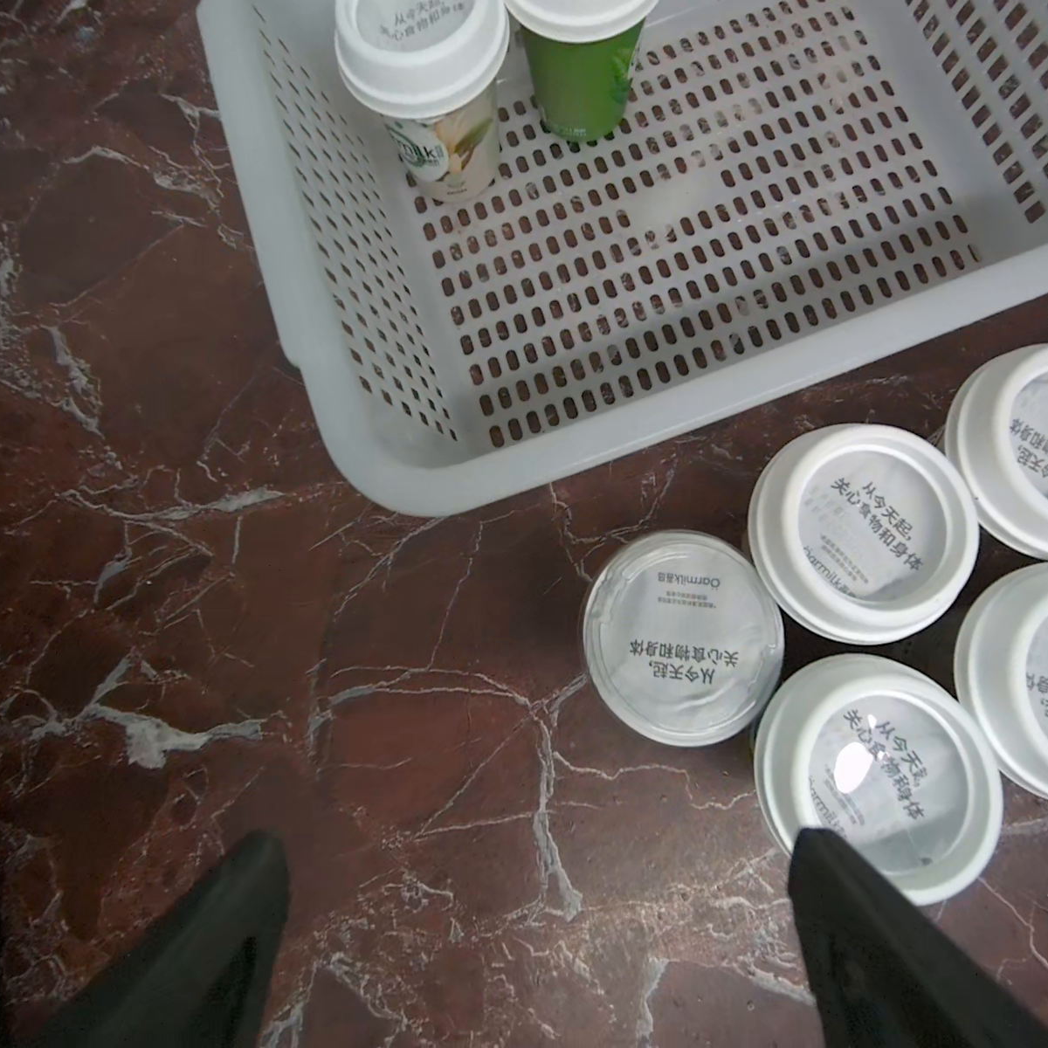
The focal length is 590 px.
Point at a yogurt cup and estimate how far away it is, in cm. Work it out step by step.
Pixel: (679, 609)
Edge pixels: (598, 690), (764, 588)
Size in pixels = sqrt((764 - 598)^2 + (690 - 588)^2) = 195 px
True size ≈ 6.9 cm
Distance from the camera = focal length * true size / size in pixels = 590 * 6.9 / 195 = 20.9 cm
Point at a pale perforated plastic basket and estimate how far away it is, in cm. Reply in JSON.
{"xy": [865, 168], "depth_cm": 29.7}
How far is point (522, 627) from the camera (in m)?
0.27
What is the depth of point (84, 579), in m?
0.29
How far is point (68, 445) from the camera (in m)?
0.30
